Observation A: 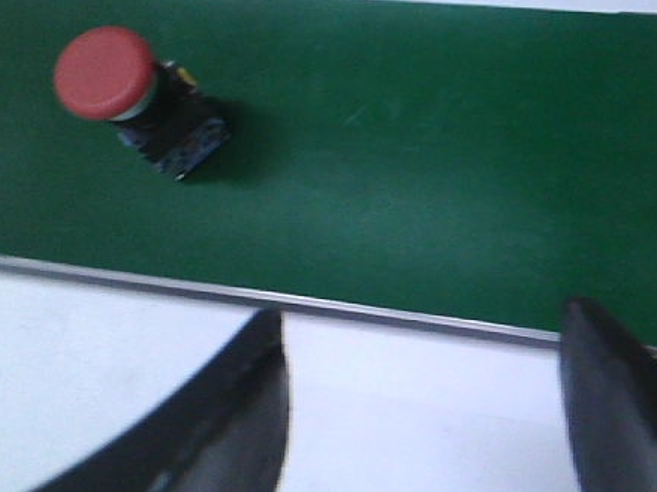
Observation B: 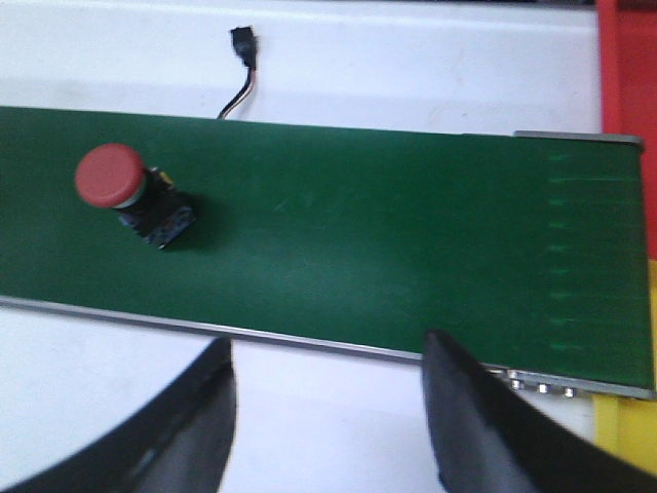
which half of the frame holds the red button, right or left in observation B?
left
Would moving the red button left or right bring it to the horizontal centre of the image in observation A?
right
